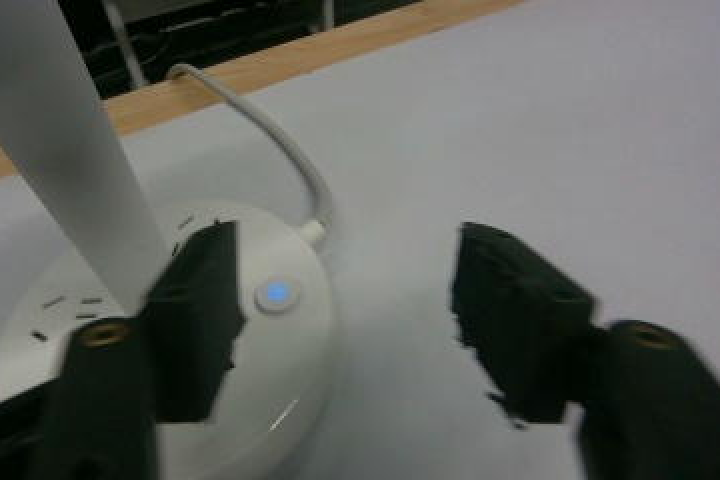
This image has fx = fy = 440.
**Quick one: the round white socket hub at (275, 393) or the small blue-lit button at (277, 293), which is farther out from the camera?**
It's the small blue-lit button.

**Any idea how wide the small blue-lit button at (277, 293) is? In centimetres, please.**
It measures about 1.5 cm.

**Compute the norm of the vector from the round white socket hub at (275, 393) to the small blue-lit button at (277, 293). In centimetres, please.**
It comes to 3.4 cm.

